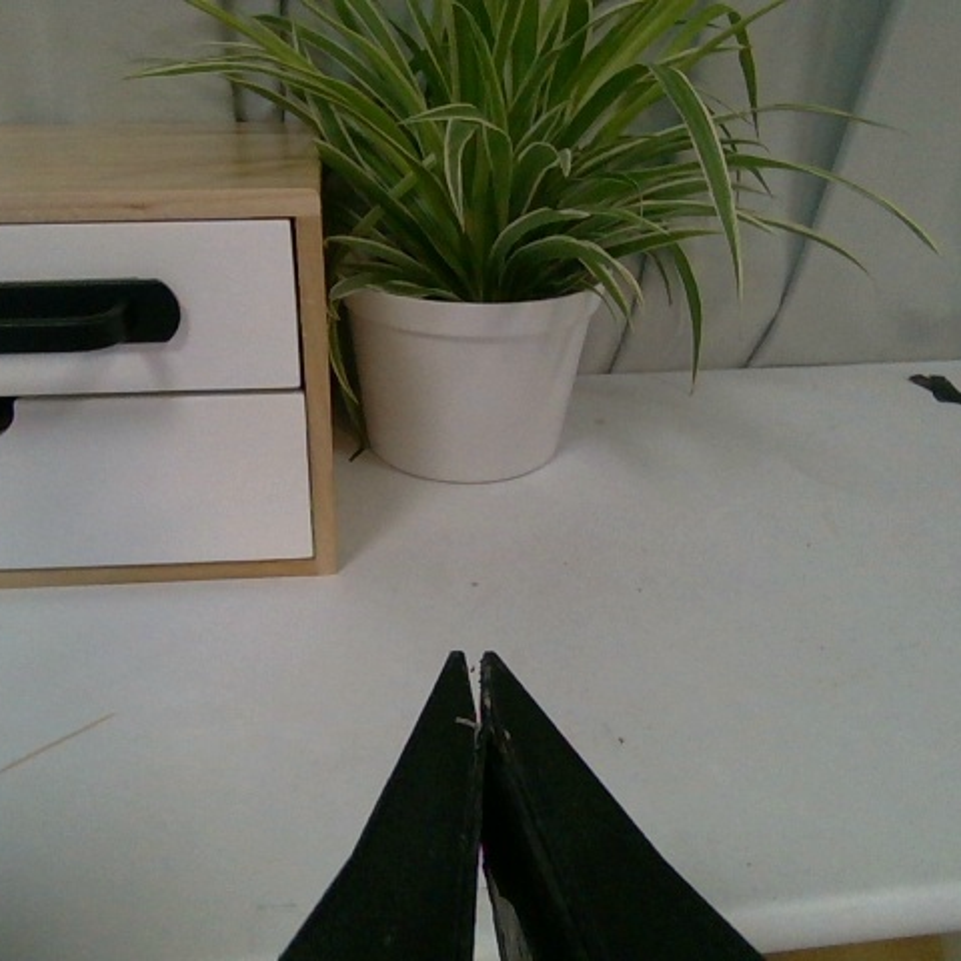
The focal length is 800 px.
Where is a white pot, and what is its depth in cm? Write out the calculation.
Location: (463, 381)
Opposite edges: (361, 387), (571, 387)
Apparent size = 571 - 361 = 210 px
Actual size: about 14.0 cm
Depth = focal length * actual size / apparent size = 800 * 14.0 / 210 = 53.3 cm
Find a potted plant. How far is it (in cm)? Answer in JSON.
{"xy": [517, 149], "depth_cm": 42.0}
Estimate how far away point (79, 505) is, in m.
0.420
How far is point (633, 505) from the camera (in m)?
0.522
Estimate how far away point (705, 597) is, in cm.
43.9
